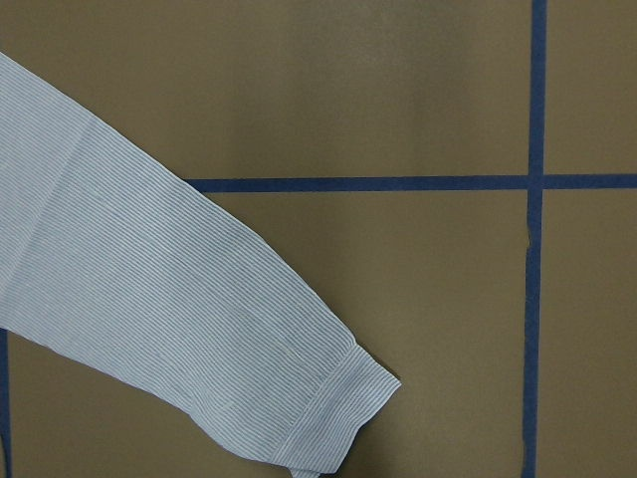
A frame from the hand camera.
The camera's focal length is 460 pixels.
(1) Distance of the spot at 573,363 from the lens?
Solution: 31.9 centimeters.
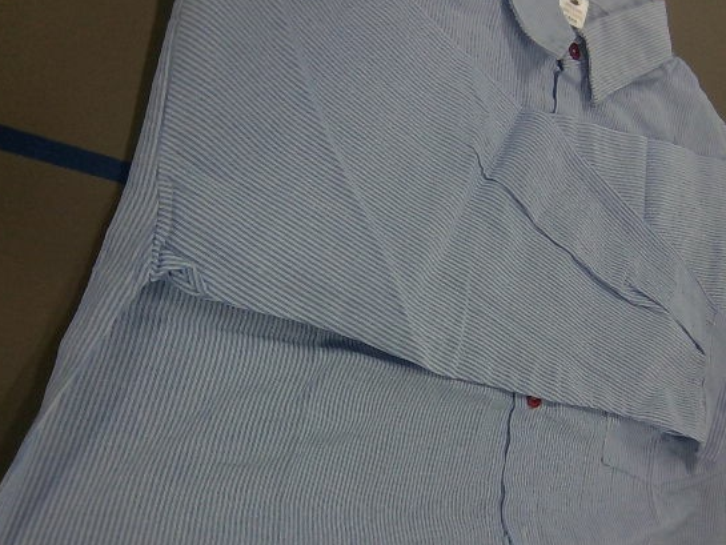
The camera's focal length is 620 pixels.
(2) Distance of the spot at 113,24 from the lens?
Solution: 27.6 centimeters.
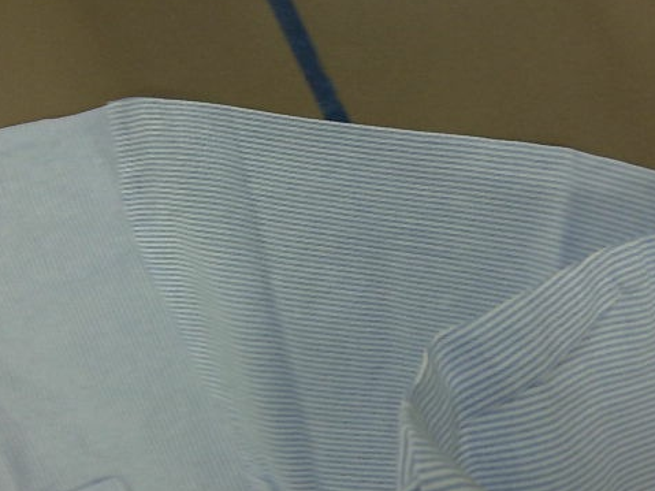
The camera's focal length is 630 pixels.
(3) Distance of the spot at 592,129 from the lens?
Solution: 25.6 centimeters.
